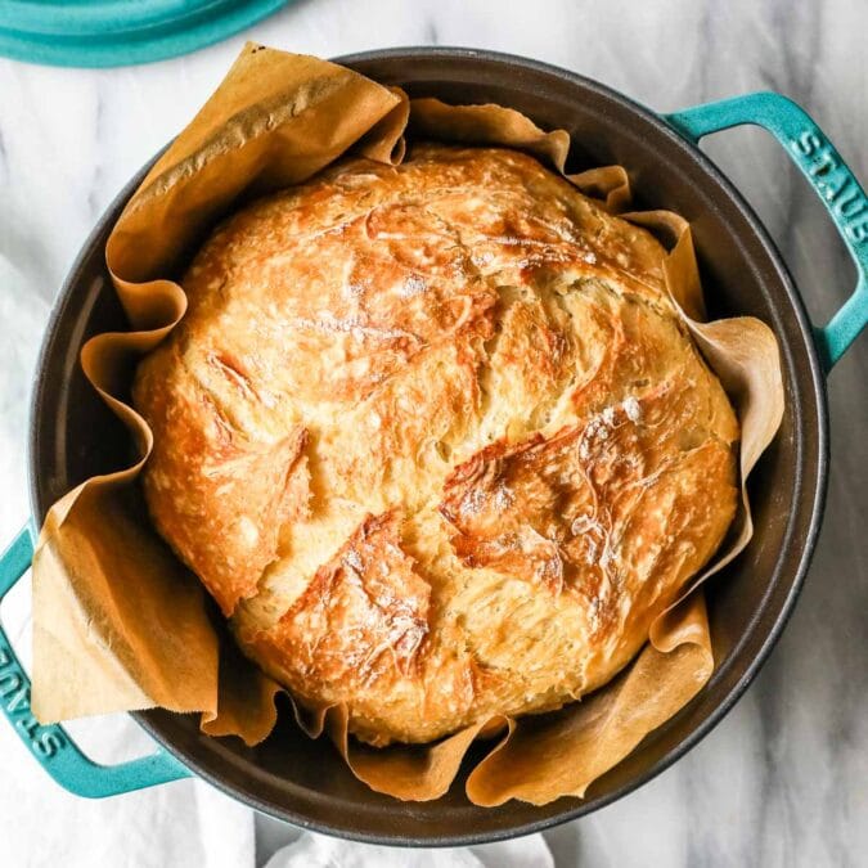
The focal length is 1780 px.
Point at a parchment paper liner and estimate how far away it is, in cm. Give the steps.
Position in the image: (162, 606)
Edge pixels: (260, 50), (399, 796)
Size in pixels = sqrt((399 - 260)**2 + (796 - 50)**2) = 759 px
Actual size ~ 24.3 cm
Distance = focal length * actual size / size in pixels = 1780 * 24.3 / 759 = 57.0 cm
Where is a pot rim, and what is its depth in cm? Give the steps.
Position in the image: (805, 542)
Edge pixels: (503, 837), (529, 59)
Size in pixels = sqrt((529 - 503)**2 + (837 - 59)**2) = 778 px
Actual size ~ 24.1 cm
Distance = focal length * actual size / size in pixels = 1780 * 24.1 / 778 = 55.1 cm
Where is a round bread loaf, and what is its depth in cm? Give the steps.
Position in the image: (437, 439)
Edge pixels: (237, 217), (628, 660)
Size in pixels = sqrt((628 - 237)**2 + (660 - 217)**2) = 591 px
Actual size ~ 18.4 cm
Distance = focal length * actual size / size in pixels = 1780 * 18.4 / 591 = 55.4 cm
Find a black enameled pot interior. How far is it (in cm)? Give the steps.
Position in the image: (731, 596)
Edge pixels: (197, 769), (743, 203)
Size in pixels = sqrt((743 - 197)**2 + (769 - 203)**2) = 786 px
Actual size ~ 24.9 cm
Distance = focal length * actual size / size in pixels = 1780 * 24.9 / 786 = 56.4 cm
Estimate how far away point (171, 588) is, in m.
0.582
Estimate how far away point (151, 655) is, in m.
0.552
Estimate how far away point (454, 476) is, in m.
0.544
